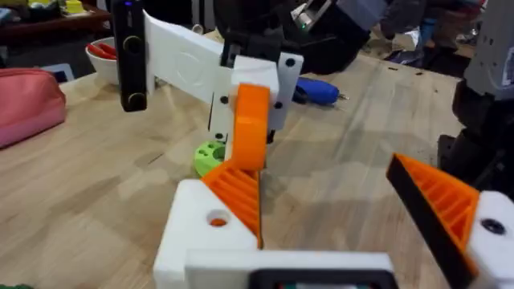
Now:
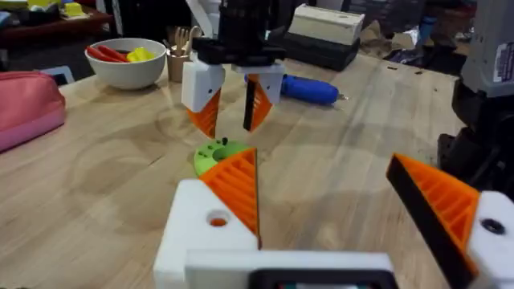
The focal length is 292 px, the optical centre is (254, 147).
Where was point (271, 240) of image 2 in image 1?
[271, 240]
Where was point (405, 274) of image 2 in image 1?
[404, 274]
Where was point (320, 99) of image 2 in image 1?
[321, 99]
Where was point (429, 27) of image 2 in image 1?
[430, 28]
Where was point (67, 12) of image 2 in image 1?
[68, 9]
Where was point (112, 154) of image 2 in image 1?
[112, 152]
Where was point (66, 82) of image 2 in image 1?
[66, 79]
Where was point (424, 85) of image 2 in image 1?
[425, 86]
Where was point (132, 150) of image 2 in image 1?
[132, 148]
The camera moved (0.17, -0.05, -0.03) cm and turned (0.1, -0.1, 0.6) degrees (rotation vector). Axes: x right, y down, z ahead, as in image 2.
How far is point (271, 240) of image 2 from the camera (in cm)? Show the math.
Same point in image 1: (271, 240)
Lens distortion: small
With the camera's turn undone = (271, 240) rotated by (-0.1, 0.1, -0.6) degrees = (272, 240)
Shift in x = 272 − 271 = 1 px, too small to triangulate
Estimated depth ≈ 33.6 cm
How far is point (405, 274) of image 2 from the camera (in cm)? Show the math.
Same point in image 1: (404, 274)
Lens distortion: small
With the camera's turn undone = (404, 274) rotated by (-0.1, 0.1, -0.6) degrees = (406, 273)
Shift in x = 406 − 405 = 1 px, too small to triangulate
Estimated depth ≈ 31.5 cm
